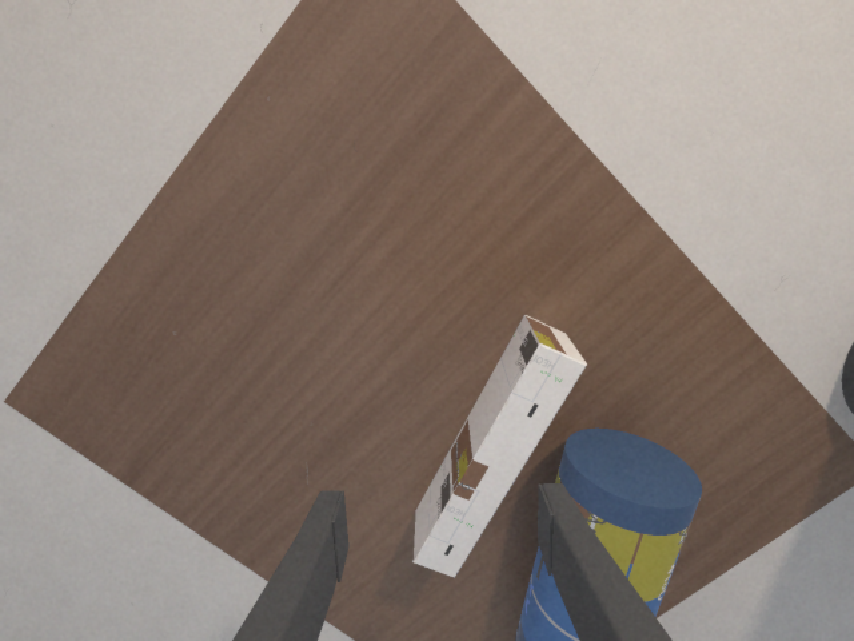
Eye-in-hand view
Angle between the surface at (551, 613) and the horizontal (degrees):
55
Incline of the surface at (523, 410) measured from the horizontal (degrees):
0
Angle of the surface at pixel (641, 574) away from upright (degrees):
85
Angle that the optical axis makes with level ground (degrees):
71
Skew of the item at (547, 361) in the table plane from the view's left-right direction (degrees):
65
